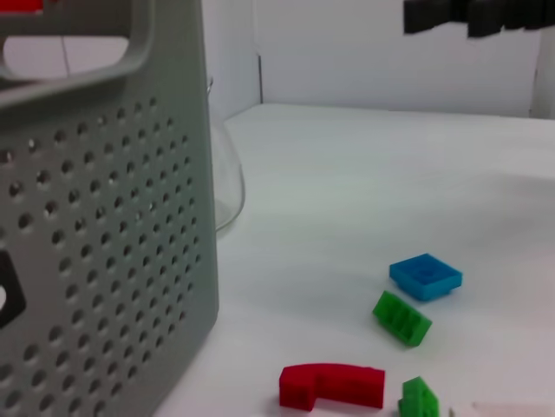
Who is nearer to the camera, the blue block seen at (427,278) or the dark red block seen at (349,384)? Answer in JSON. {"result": "dark red block"}
